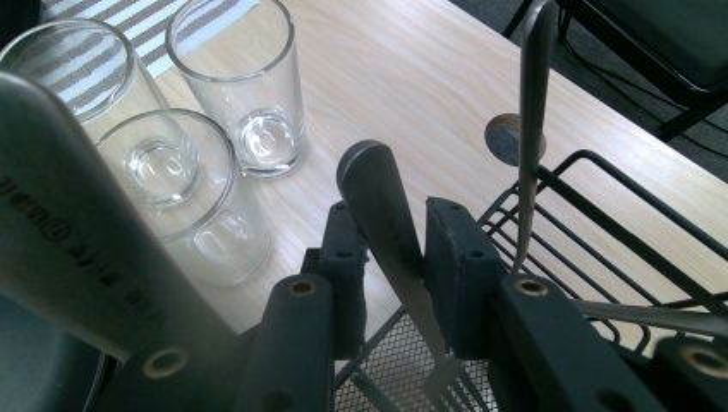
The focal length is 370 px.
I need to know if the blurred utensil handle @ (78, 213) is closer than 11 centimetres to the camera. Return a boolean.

true

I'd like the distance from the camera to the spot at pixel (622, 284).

The spot at pixel (622, 284) sits about 25.6 centimetres away.

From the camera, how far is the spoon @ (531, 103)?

It's roughly 10.5 centimetres from the lens.

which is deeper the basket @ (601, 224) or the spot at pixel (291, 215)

The spot at pixel (291, 215) lies farther out.

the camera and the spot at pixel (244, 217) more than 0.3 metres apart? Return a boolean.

false

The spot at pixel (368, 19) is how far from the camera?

I'd say 33.9 centimetres.

